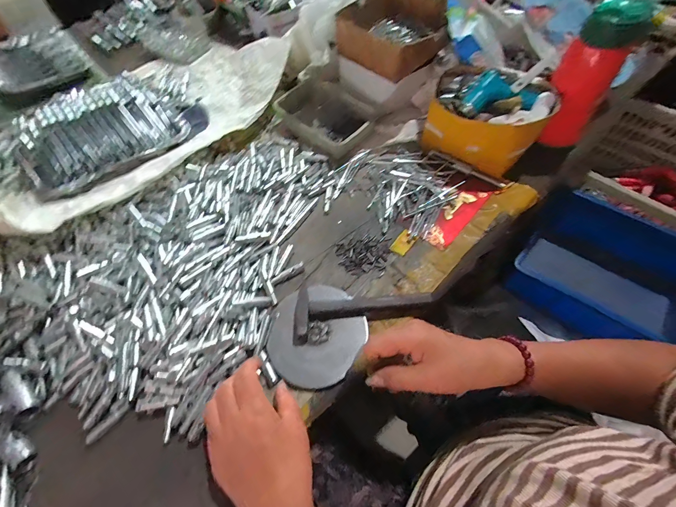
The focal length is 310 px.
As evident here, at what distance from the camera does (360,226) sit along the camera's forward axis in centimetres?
48.4

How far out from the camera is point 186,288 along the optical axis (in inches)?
16.18

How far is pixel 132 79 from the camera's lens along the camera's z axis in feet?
2.39

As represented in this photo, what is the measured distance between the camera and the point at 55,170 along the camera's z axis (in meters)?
0.49

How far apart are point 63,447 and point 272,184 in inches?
16.92

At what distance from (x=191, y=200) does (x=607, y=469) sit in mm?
565

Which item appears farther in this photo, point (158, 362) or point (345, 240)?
point (345, 240)

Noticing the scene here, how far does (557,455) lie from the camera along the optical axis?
275 millimetres

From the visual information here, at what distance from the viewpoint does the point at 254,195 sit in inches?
19.85

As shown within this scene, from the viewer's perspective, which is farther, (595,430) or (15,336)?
(15,336)

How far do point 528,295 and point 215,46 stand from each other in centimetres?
105.4

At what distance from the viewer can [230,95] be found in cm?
64.0

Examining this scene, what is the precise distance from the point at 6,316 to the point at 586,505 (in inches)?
26.19

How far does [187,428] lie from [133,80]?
78.4 cm

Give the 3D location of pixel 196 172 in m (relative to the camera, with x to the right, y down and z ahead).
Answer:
(-0.235, -0.134, 0.512)

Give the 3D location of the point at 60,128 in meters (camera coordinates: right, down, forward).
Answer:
(-0.459, -0.206, 0.508)

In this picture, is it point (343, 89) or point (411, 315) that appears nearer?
point (411, 315)

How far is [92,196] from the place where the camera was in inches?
18.62

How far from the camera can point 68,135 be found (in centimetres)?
50.7

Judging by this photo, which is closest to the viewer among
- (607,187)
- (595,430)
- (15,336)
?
(595,430)

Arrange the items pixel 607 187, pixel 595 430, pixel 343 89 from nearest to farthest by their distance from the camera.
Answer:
pixel 595 430 → pixel 343 89 → pixel 607 187

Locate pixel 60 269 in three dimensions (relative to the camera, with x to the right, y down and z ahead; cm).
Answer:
(-39.2, 2.2, 43.4)

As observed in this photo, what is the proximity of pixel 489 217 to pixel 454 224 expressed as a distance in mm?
63
